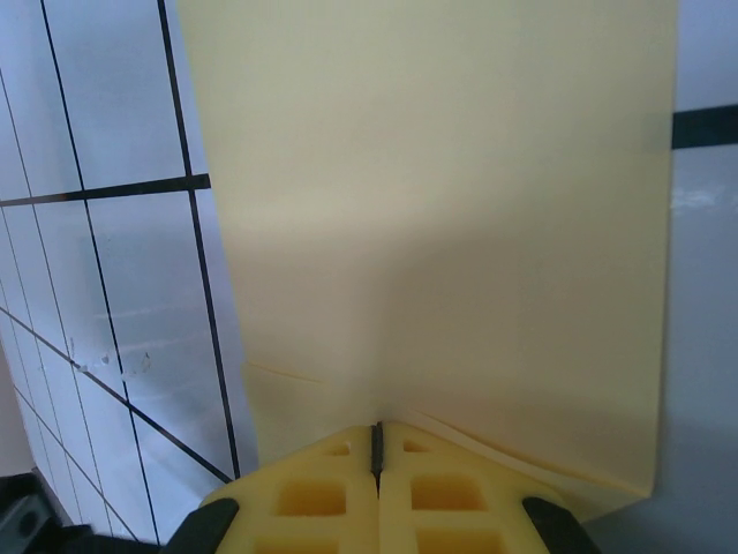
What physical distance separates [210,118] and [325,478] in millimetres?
90

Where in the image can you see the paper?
(438, 208)

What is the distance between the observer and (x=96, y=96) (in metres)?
0.162

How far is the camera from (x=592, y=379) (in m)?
0.063

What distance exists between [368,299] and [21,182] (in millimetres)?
286

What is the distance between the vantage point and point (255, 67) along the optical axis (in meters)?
0.098

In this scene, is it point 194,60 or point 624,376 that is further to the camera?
point 194,60

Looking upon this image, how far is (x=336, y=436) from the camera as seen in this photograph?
0.272 ft

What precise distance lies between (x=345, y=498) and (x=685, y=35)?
7.1cm

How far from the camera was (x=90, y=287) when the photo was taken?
220 millimetres

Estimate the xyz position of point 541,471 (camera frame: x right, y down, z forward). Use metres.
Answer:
(0.027, 0.029, 0.070)

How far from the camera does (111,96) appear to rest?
0.154 m

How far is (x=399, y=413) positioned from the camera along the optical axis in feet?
0.299

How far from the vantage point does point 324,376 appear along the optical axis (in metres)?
0.106

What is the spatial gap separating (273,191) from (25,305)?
0.356 m

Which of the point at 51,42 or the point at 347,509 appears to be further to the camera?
the point at 51,42

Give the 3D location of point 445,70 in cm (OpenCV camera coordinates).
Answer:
(1.1, -3.1, 6.7)

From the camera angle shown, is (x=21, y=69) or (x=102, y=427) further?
(x=102, y=427)
